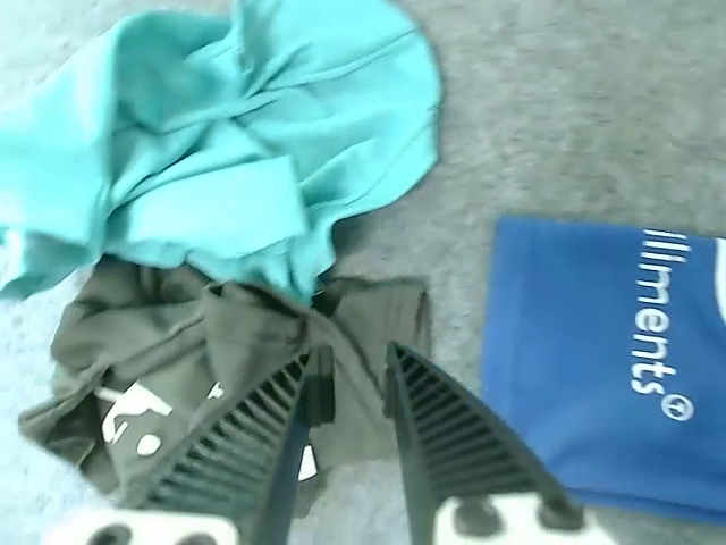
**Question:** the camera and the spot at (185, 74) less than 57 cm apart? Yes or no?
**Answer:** Yes

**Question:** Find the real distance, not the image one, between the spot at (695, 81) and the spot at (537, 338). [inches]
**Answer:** 6.6 in

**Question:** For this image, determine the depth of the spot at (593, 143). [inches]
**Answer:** 11.2 in

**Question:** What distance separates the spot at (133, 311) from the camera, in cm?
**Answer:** 26.9 cm

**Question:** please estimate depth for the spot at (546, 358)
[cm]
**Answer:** 26.8 cm

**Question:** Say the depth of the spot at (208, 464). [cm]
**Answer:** 8.9 cm

